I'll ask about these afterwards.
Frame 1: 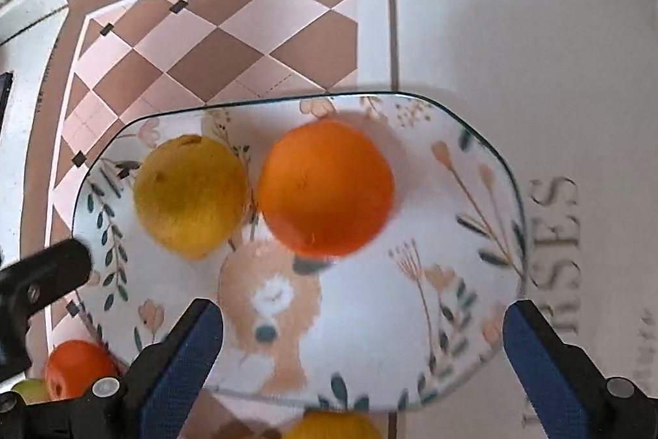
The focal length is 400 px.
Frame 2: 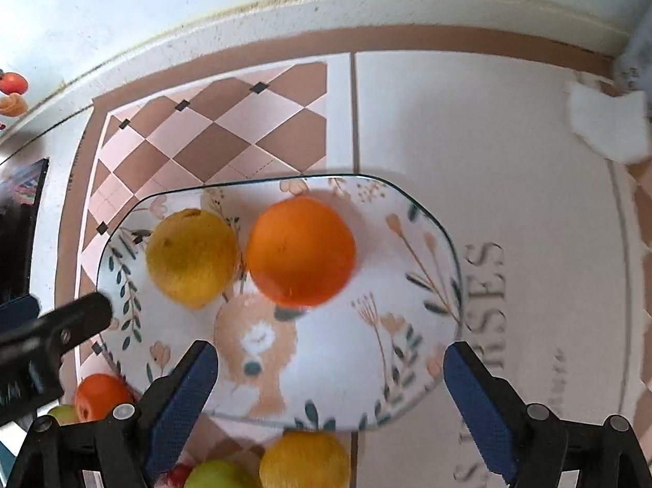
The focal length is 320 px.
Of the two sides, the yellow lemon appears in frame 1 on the left.
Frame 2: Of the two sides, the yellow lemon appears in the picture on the left.
